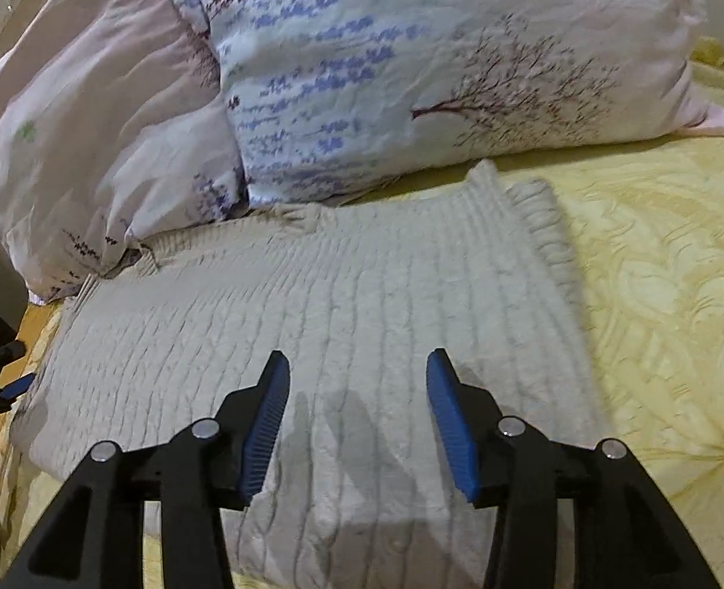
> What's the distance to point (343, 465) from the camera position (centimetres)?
13.0
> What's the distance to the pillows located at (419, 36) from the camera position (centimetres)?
16.9
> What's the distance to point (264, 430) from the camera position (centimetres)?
9.1
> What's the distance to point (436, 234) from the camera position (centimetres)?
19.4
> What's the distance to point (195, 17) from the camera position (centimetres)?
20.7
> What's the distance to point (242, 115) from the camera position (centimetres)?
23.4
